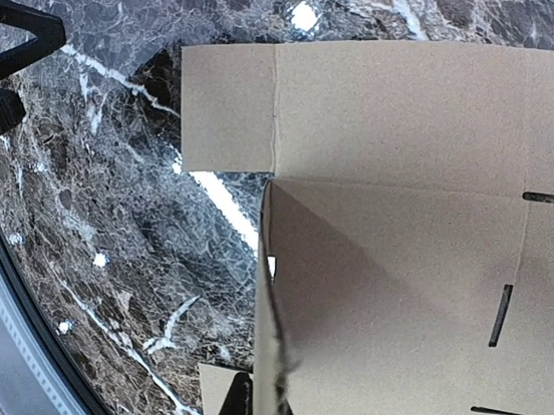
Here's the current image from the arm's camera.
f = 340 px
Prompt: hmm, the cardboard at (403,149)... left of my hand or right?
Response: Right.

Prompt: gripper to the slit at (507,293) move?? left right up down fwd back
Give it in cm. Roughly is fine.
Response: 10 centimetres right, then 1 centimetre up, then 3 centimetres forward.

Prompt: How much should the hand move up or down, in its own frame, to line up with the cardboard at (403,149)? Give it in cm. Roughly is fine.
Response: 6 centimetres up.

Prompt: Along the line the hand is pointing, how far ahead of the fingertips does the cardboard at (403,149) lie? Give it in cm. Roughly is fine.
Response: 6 centimetres.

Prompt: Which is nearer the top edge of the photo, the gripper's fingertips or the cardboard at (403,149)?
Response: The cardboard at (403,149) is nearer the top of the photo than the gripper's fingertips.

